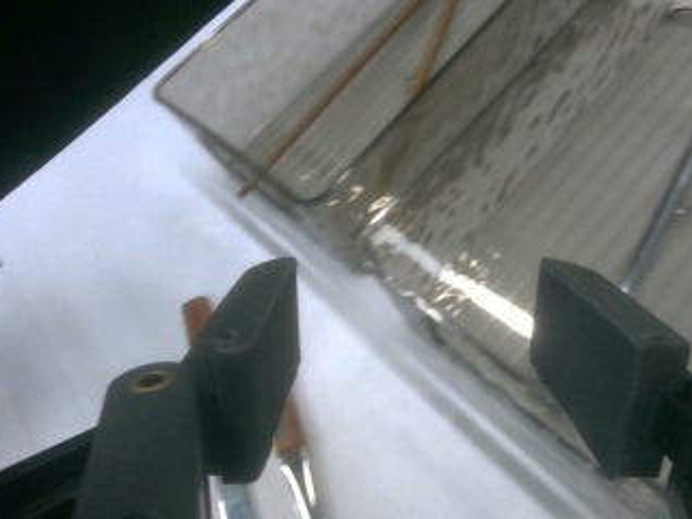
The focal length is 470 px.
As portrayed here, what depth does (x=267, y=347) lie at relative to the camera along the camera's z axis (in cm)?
7.6

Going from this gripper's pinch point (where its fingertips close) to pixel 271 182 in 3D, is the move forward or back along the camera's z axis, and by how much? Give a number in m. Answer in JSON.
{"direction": "forward", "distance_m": 0.108}

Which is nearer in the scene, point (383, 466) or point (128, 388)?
point (128, 388)

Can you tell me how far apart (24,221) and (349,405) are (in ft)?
1.059

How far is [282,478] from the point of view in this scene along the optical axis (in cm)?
23.1

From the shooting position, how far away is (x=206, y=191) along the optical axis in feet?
1.120

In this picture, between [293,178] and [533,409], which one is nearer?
[533,409]

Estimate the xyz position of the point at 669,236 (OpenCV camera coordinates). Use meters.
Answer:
(0.156, -0.011, 0.217)

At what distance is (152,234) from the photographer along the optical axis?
0.340 metres

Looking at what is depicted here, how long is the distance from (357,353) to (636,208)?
16.1 centimetres

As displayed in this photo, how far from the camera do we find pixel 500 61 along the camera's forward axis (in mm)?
238

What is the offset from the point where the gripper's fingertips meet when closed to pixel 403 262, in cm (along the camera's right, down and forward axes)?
(1.1, -0.5, 10.3)

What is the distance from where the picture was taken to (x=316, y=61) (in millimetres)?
349

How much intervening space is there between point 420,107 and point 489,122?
0.032m

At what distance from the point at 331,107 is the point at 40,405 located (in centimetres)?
27.1

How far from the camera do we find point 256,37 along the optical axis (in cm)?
30.9

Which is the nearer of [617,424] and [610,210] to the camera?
[617,424]

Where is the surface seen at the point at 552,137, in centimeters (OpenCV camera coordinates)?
(11.6, -6.8, 25.6)

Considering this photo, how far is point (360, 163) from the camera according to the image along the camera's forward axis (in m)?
0.205

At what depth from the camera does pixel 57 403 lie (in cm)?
29.9

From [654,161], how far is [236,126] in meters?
0.260

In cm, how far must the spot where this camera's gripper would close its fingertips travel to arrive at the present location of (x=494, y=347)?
13.0

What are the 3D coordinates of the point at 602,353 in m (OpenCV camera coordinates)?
(0.042, 0.016, 0.075)

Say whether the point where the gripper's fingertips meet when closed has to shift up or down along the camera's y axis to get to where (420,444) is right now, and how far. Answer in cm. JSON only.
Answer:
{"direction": "down", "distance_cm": 7.9}

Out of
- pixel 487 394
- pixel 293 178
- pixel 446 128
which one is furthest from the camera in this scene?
pixel 293 178

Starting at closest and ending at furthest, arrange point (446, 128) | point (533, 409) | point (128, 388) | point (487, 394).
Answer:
point (128, 388) < point (533, 409) < point (487, 394) < point (446, 128)

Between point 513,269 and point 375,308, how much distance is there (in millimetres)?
76
